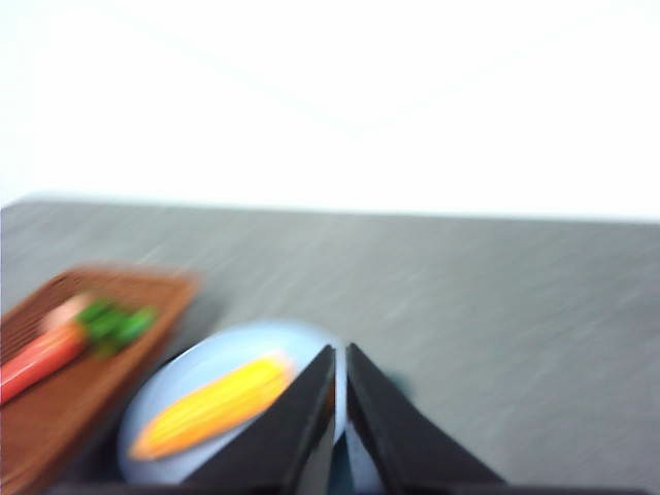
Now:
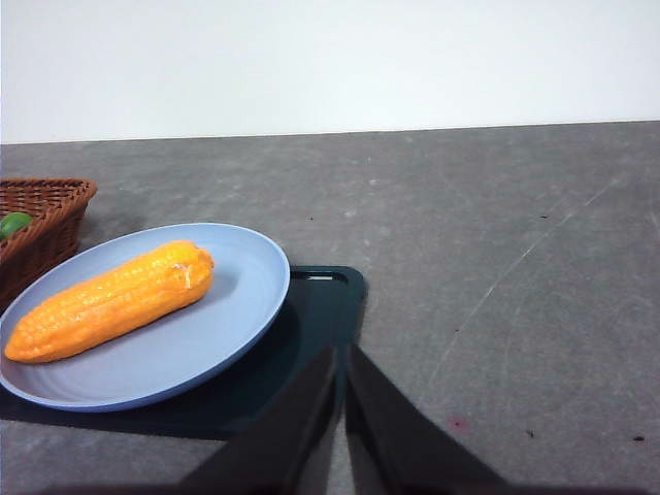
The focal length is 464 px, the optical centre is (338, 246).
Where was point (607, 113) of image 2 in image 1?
[637, 215]
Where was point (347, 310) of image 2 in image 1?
hidden
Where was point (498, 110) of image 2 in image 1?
[535, 205]
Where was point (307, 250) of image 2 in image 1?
[365, 348]
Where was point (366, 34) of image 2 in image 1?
[420, 136]
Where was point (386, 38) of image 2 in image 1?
[437, 140]
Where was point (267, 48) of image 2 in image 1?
[333, 142]
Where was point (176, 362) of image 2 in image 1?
hidden
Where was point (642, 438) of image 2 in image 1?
out of view
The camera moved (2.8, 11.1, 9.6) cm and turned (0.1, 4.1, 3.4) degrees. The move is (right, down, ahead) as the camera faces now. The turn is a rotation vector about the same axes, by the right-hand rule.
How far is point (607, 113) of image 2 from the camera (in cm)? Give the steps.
In image 1: (637, 215)
Lens distortion: small
Corrected for the turn = (637, 215) rotated by (-0.1, -4.1, -3.4) degrees = (590, 201)
Disparity in y = 201 - 113 = 88 px
Pixels from centre = 201 - 246 = -45 px
Depth = (focal length * move down - pixels from centre * move ahead) / disparity = (464 * 11.1 - (-45) * 9.6) / 88 = (5150.4 - (-432)) / 88 = 5582.4 / 88 = 63.4 cm
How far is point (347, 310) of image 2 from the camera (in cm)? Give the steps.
In image 1: hidden, so can't triangulate
Depth by eye: about 33.2 cm
